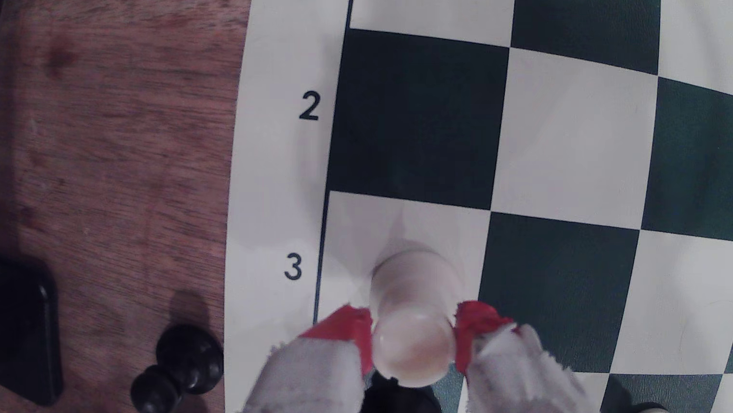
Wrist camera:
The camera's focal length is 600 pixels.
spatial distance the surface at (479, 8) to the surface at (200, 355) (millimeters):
106
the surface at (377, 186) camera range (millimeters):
134
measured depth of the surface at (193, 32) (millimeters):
134
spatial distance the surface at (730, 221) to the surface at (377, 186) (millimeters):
90
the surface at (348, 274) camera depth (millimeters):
137
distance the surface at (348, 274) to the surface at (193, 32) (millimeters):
70
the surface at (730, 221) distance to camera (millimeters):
126
